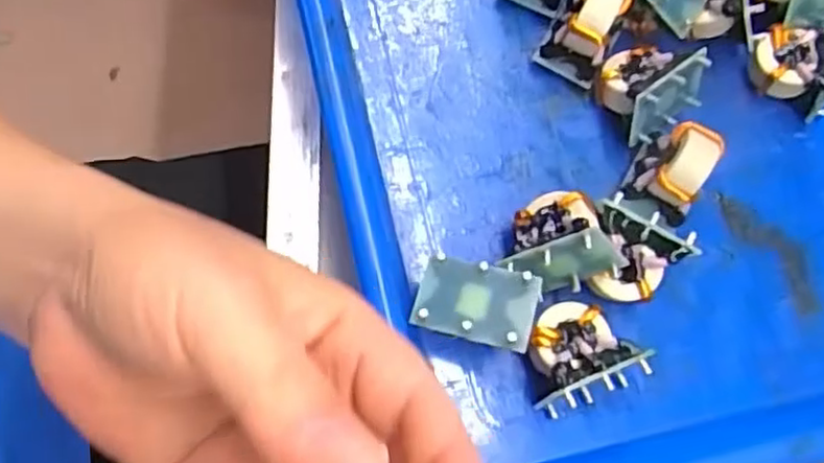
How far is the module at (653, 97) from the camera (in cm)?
28.6
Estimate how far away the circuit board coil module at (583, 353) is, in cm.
25.1
